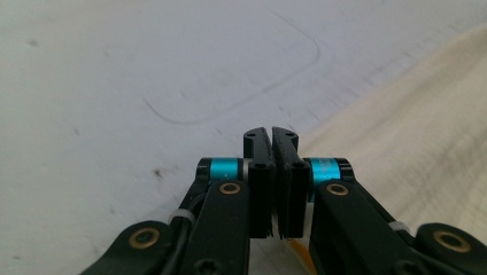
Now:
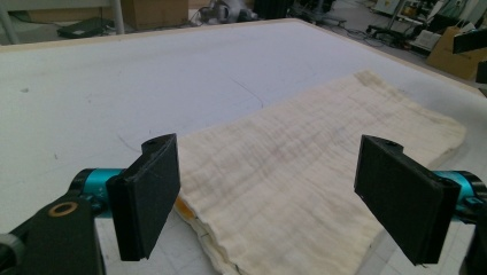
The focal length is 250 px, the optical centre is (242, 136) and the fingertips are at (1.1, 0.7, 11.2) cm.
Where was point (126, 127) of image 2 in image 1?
[154, 89]
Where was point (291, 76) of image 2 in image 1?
[352, 6]
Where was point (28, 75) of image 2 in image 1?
[33, 21]
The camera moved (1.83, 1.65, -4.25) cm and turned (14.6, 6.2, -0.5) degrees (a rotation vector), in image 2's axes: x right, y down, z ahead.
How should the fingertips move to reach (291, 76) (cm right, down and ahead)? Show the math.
Match in image 1: (352, 6)
Lens distortion: small
Corrected for the turn = (352, 6) rotated by (-14.6, -6.2, 0.5) degrees = (314, 83)
Disparity in x = 314 - 291 = 23 px
Pixels from centre = 314 - 242 = 72 px
Depth = (focal length * move right - pixels from centre * move ahead) / disparity = (250 * 1.83 - 72 * (-4.25)) / 23 = (457.5 - (-306)) / 23 = 763.5 / 23 = 33.2 cm
Right of the camera = (x - centre x) * depth / focal length = (291 - 242) * 33.2 / 250 = 6.5 cm
Down from the camera = (y - centre y) * depth / focal length = (76 - 136) * 33.2 / 250 = -8.0 cm
From the fingertips = (right, down, depth) - fingertips = (6.5, -8.0, 33.2) - (1.1, 0.7, 11.2) = (5.4, -8.7, 22.0) cm
Between the fingers? no
